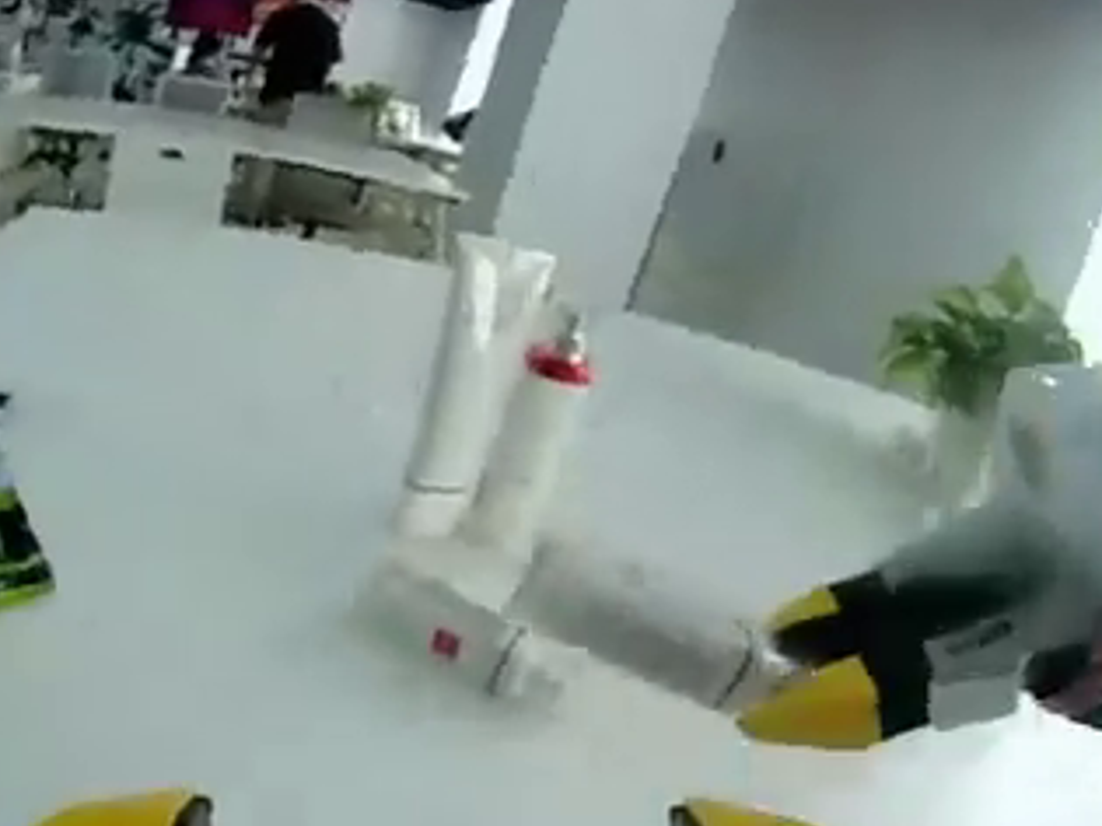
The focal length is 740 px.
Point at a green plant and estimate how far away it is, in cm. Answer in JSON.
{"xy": [953, 351], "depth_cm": 89.5}
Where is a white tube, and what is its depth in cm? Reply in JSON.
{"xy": [502, 281], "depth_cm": 40.2}
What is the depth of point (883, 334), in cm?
244.6
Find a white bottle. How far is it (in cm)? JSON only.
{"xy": [516, 491], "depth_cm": 46.6}
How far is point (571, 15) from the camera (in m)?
2.333
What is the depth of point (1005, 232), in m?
1.960
